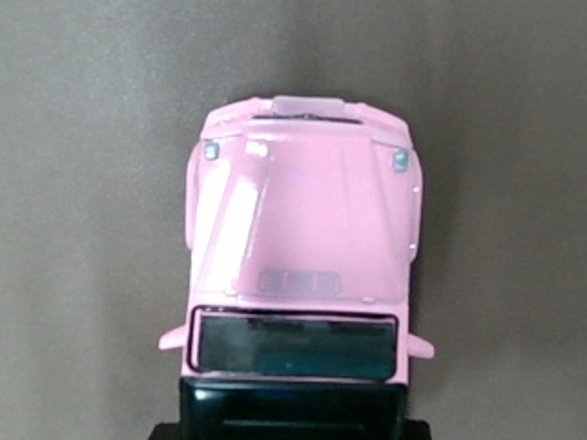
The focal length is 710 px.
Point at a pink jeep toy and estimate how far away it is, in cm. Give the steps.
Position in the image: (301, 183)
Edges: (295, 377), (304, 97)
Size in the image = sqrt((304 - 295)^2 + (377 - 97)^2) = 280 px
Real size ≈ 5.5 cm
Distance from the camera = focal length * real size / size in the image = 710 * 5.5 / 280 = 13.9 cm
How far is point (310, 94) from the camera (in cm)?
16.7
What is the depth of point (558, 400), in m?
0.182
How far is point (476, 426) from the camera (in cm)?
18.3
